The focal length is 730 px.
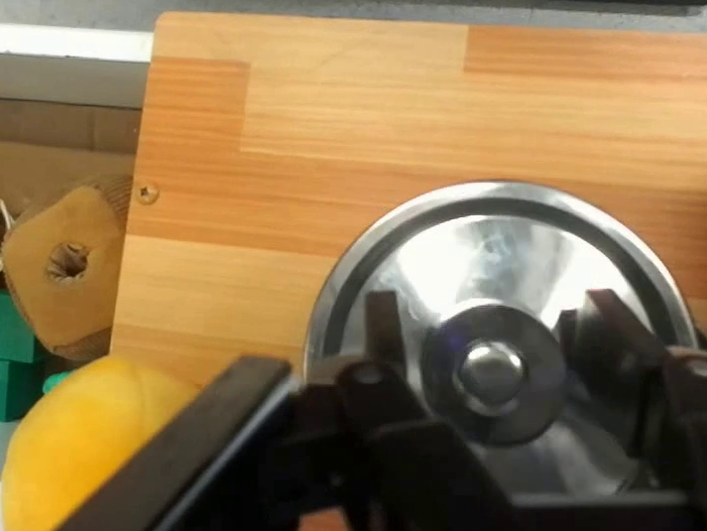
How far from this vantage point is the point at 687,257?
21.2 centimetres

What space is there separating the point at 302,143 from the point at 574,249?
0.100m

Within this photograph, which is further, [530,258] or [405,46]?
[405,46]

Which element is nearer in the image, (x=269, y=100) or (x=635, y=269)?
(x=635, y=269)

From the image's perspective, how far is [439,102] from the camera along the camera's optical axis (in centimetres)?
23.0

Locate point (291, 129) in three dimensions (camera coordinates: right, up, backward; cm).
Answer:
(-2.0, 4.5, -24.0)

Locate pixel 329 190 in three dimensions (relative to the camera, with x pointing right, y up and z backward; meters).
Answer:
(-0.008, 0.024, -0.236)

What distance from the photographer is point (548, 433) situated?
168mm

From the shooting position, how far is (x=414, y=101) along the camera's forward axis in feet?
0.760

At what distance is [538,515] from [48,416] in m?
0.159

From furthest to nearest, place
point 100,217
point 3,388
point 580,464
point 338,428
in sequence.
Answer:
point 3,388 > point 100,217 > point 580,464 > point 338,428

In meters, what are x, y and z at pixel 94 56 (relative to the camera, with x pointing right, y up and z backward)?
(-0.096, 0.078, -0.276)

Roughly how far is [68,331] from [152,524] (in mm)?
235

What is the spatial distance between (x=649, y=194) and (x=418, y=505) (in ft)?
0.529

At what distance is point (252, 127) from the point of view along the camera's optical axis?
243 mm

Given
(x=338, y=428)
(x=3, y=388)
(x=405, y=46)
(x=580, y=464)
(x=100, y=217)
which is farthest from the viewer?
(x=3, y=388)

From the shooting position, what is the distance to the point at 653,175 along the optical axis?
0.705 ft

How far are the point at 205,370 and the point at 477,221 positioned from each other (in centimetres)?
10.9

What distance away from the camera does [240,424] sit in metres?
0.106

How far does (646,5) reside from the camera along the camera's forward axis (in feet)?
2.460

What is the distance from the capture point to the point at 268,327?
23.8 centimetres

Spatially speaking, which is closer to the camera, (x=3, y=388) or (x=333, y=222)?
(x=333, y=222)

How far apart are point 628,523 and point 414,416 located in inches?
1.22
